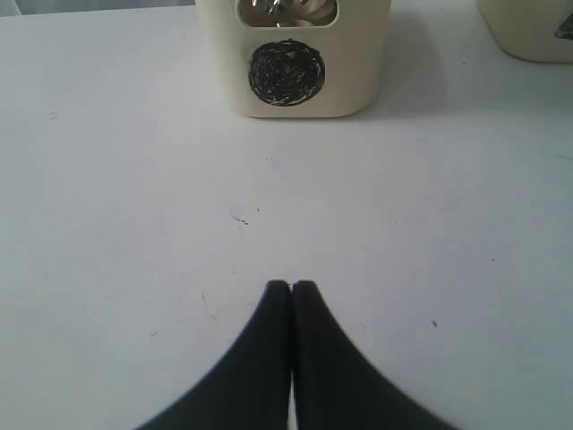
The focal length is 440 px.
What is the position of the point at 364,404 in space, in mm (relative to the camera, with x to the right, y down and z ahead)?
(12, 31, 65)

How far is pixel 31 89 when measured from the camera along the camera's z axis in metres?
0.500

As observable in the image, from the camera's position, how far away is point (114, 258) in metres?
0.311

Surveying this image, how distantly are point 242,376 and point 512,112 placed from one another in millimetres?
422

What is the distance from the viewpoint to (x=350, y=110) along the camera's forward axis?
1.362ft

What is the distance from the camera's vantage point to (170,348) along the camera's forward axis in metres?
0.257

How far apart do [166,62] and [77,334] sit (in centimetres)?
35.9

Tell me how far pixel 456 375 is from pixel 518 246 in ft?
0.363

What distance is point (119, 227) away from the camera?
33.3 centimetres

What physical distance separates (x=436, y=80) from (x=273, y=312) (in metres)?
0.429

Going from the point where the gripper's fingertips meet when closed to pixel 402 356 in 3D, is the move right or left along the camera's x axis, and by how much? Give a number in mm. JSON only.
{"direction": "right", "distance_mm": 63}

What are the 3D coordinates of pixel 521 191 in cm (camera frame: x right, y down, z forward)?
(18.1, -0.3, 34.0)

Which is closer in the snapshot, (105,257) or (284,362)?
(284,362)

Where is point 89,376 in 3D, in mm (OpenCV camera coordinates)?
(-109, 101, 247)

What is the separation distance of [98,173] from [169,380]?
0.210m

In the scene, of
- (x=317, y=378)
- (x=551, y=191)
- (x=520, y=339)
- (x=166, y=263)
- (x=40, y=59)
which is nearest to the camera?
(x=317, y=378)

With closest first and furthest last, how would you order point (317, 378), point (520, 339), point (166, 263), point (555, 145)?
point (317, 378) < point (520, 339) < point (166, 263) < point (555, 145)

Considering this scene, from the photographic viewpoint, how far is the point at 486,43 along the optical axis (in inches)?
20.33

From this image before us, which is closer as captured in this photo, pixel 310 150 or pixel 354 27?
pixel 354 27

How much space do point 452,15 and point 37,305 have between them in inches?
22.31

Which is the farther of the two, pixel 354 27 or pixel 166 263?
pixel 354 27

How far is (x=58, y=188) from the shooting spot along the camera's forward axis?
372mm

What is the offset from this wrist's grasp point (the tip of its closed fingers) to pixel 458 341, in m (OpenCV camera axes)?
(0.097, 0.051, 0.132)

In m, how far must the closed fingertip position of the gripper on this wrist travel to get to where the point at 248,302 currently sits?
0.163

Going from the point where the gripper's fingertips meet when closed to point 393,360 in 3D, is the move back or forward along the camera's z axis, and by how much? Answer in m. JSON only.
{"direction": "forward", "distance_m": 0.125}

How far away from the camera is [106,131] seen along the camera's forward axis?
432mm

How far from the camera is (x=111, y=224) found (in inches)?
13.24
